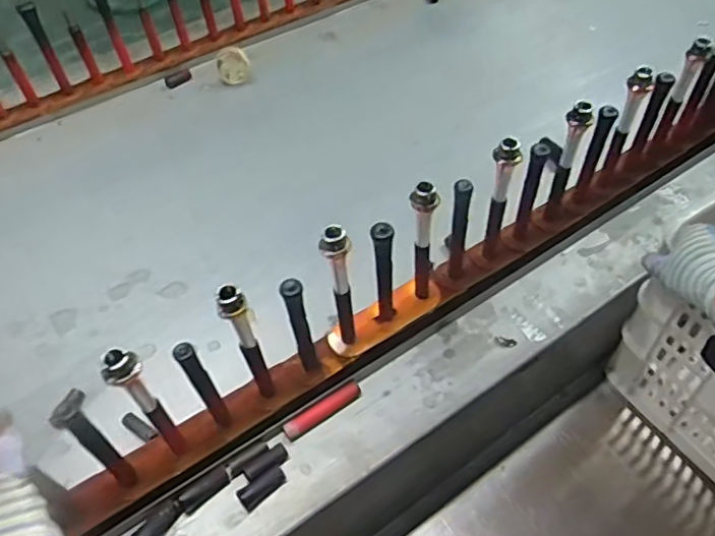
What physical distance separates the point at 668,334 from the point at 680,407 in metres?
0.147

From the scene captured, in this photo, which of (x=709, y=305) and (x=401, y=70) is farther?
(x=401, y=70)

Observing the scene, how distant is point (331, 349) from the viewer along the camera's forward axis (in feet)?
2.207

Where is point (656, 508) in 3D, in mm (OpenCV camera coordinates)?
(379, 304, 741)

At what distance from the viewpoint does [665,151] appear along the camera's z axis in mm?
943

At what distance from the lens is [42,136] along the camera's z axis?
3.203 feet

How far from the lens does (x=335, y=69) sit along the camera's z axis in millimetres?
1149

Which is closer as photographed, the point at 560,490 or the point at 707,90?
the point at 560,490

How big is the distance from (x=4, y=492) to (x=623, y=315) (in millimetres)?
701

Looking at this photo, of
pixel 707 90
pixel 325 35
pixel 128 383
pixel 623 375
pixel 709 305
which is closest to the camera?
pixel 128 383

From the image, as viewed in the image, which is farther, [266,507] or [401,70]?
[401,70]

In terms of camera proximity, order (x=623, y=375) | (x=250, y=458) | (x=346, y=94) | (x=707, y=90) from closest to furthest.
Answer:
(x=250, y=458)
(x=623, y=375)
(x=707, y=90)
(x=346, y=94)

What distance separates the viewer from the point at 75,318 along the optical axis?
75.6 cm

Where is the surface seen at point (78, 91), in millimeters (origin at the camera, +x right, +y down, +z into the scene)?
(-468, -298, 1036)

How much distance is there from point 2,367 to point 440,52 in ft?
3.317

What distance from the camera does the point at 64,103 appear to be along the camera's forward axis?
103.0 cm

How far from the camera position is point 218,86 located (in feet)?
3.574

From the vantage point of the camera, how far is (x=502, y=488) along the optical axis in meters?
0.784

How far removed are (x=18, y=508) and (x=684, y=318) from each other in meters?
0.679

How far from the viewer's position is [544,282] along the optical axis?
77.6cm

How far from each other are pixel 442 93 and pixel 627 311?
0.607 m

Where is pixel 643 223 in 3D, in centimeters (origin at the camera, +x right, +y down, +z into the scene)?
(42.0, -6.6, 86.3)

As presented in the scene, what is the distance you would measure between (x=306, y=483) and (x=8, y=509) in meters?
0.281
